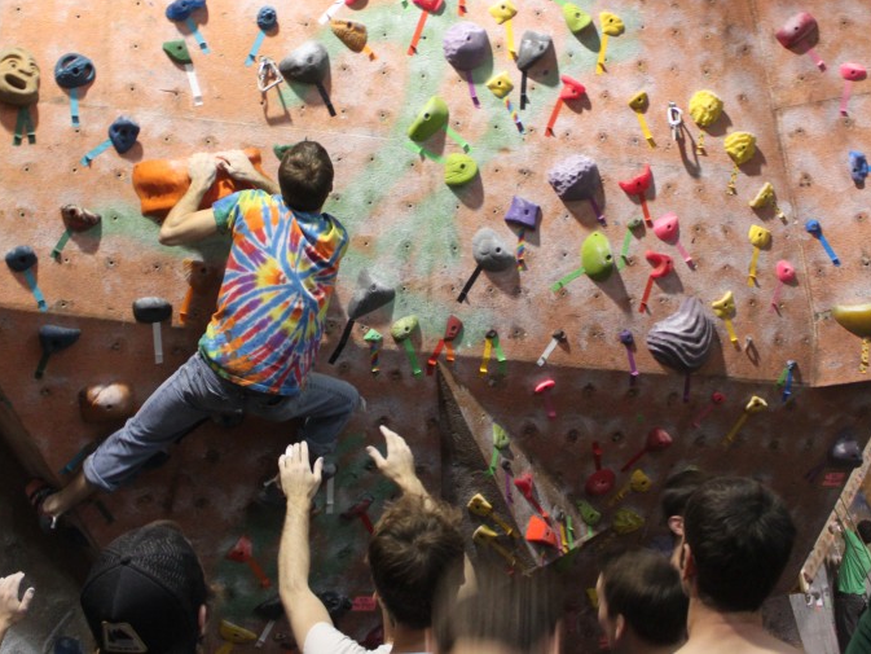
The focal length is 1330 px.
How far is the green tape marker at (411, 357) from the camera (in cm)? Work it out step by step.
Opposite edges: (405, 338), (419, 377)
Physical span parallel to the image plane ≈ 13.1 cm
Span in pixels = √((419 − 405)² + (377 − 338)²) = 41 px
Distance = focal length × physical span ÷ span in pixels = 1330 × 13.1 ÷ 41 = 425.0 cm
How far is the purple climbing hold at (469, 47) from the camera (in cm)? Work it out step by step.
Opposite edges: (466, 21), (466, 73)
Physical span parallel to the image plane ≈ 17.4 cm
Span in pixels = 73 − 21 = 52 px
Distance = focal length × physical span ÷ span in pixels = 1330 × 17.4 ÷ 52 = 445.0 cm
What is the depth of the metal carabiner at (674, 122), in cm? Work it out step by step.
Opposite edges: (671, 101), (677, 142)
Physical span parallel to the image plane ≈ 14.7 cm
Span in pixels = √((677 − 671)² + (142 − 101)²) = 41 px
Distance = focal length × physical span ÷ span in pixels = 1330 × 14.7 ÷ 41 = 476.9 cm
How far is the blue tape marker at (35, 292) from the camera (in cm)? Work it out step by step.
Opposite edges: (27, 270), (43, 311)
Physical span parallel to the image plane ≈ 13.1 cm
Span in pixels = √((43 − 27)² + (311 − 270)²) = 44 px
Distance = focal length × physical span ÷ span in pixels = 1330 × 13.1 ÷ 44 = 396.0 cm
